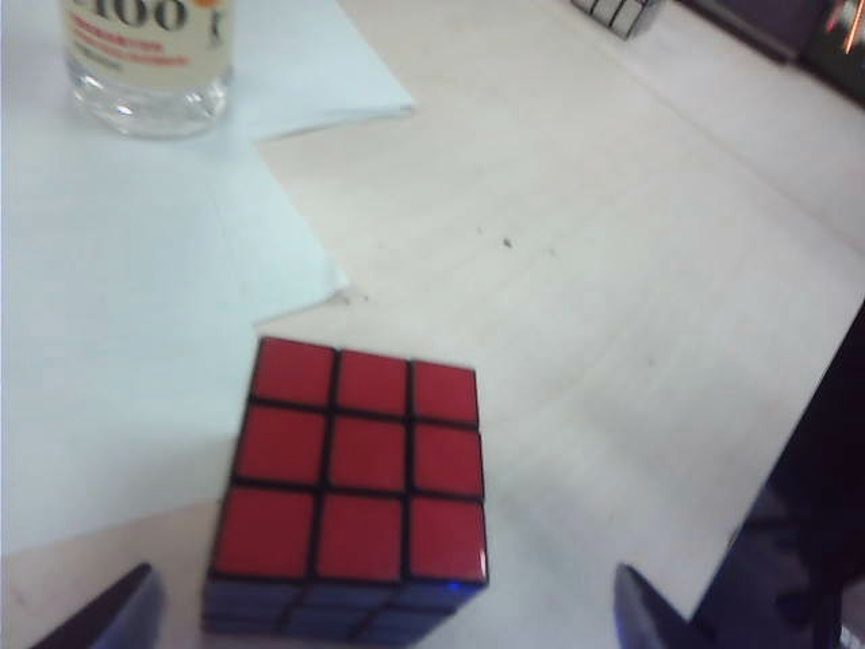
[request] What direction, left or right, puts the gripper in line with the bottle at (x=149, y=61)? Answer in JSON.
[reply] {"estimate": "left"}
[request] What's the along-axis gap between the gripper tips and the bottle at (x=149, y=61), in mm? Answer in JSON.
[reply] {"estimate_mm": 180}
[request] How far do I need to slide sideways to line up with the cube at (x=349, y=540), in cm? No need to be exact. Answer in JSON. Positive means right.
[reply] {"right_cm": -1}
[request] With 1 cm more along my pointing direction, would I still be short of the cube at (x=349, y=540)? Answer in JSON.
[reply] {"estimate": true}
